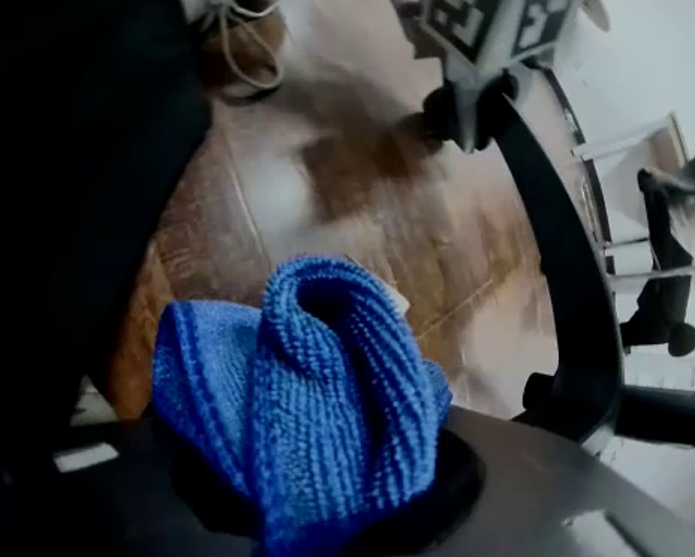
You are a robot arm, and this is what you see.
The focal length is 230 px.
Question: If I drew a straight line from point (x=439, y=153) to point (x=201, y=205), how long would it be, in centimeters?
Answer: 26.6 centimeters.

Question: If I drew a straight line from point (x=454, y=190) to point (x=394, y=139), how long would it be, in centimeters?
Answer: 9.9 centimeters.

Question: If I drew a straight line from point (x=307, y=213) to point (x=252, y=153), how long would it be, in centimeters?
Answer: 6.3 centimeters.

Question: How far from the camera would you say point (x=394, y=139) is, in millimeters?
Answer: 215 millimeters.

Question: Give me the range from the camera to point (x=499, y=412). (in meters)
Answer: 0.295 meters.

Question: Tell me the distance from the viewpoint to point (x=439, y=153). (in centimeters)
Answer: 24.9 centimeters.

